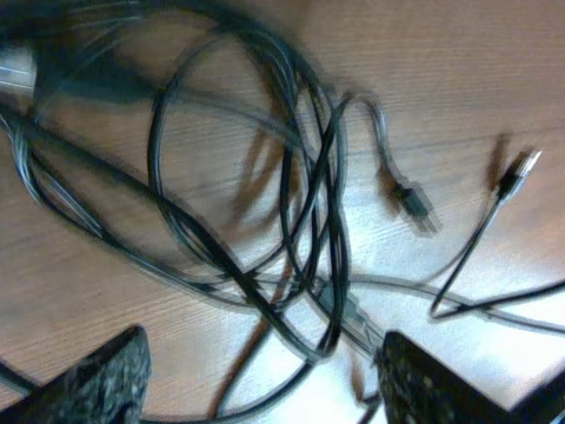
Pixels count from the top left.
With the gripper as reference, the small plug at column 519, row 170 sits to the right.
The depth of the small plug at column 519, row 170 is 25 cm.
